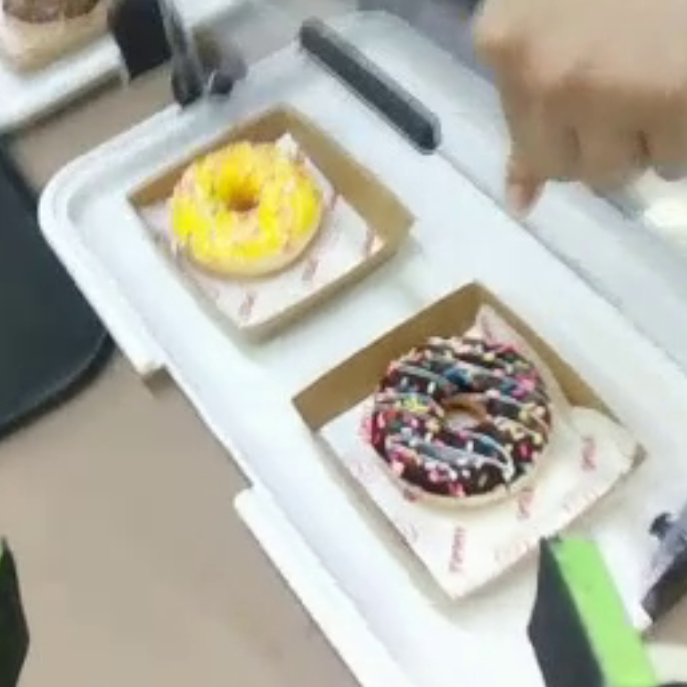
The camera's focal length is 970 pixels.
Does the yellow donut fit in 50mm of space side to side? -> Nope.
